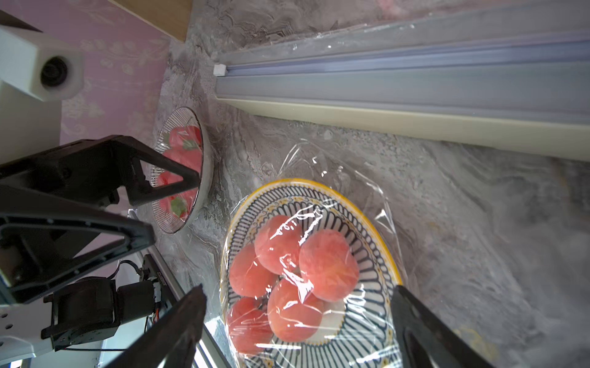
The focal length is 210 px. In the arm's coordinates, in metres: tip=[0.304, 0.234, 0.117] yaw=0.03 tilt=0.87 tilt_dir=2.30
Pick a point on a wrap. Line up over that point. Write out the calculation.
Wrap: pixel (306, 159)
Going straight down, the gripper lands at: (358, 267)
Offset right in the image ≈ -0.066 m
Offset up in the image ≈ 0.094 m
Image right, in the arm's axes = (cos(yaw), sin(yaw)) = (cos(0.03), sin(0.03)) = (1.000, 0.030)
Image up, in the arm's axes = (-sin(yaw), cos(yaw)) = (-0.030, 1.000)
Move = offset right × image right + offset up × image up = -0.066 × (1.000, 0.030) + 0.094 × (-0.030, 1.000) = (-0.069, 0.092) m
New position = tip + move = (0.304, 0.234) + (-0.069, 0.092) = (0.235, 0.326) m
Distance to move = √((-0.069)² + 0.092²) = 0.115 m
Already lined up (within 0.02 m)? 0.115 ≥ 0.02, so no
